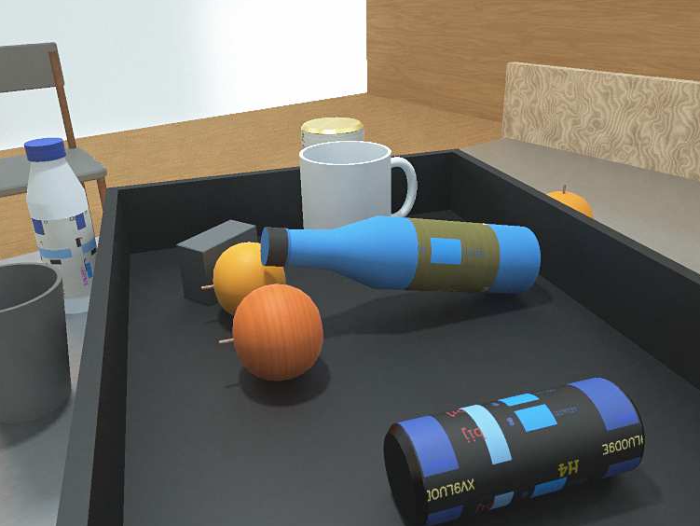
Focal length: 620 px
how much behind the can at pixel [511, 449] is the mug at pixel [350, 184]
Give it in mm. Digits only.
269

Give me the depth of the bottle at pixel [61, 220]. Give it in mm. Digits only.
515

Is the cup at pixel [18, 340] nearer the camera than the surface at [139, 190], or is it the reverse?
cup at pixel [18, 340]

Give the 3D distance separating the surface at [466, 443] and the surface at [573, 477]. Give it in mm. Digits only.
63

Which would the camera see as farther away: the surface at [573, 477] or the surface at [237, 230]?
surface at [237, 230]

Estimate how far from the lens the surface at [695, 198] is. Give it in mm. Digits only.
783

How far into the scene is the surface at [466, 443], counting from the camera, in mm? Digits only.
311

